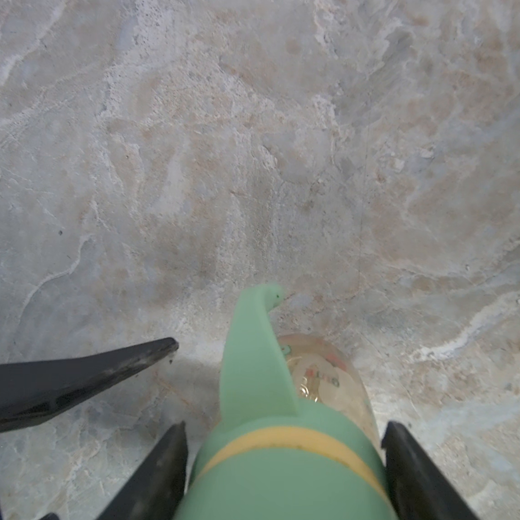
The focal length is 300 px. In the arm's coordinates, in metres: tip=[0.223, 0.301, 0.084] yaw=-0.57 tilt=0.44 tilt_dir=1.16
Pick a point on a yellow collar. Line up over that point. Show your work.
Yellow collar: at (292, 441)
Going straight down, the gripper lands at: (306, 359)
Gap right in the image ≈ 0.000 m
Gap up in the image ≈ 0.013 m (as if seen from straight overhead; perspective puts the point's pixel below the landing spot)
Image right, in the arm's axes = (cos(yaw), sin(yaw)) = (cos(-0.57), sin(-0.57)) = (0.842, -0.540)
Image up, in the arm's axes = (-sin(yaw), cos(yaw)) = (0.540, 0.842)
Move = gap right · image right + gap up · image up = 0.000 · (0.842, -0.540) + 0.013 · (0.540, 0.842) = (0.007, 0.011) m
Goal = tip + move = (0.223, 0.301) + (0.007, 0.011) = (0.230, 0.312) m
Length of the move = √(0.007² + 0.011²) = 0.013 m
Lined up already (within 0.02 m)? 0.013 < 0.02, so yes
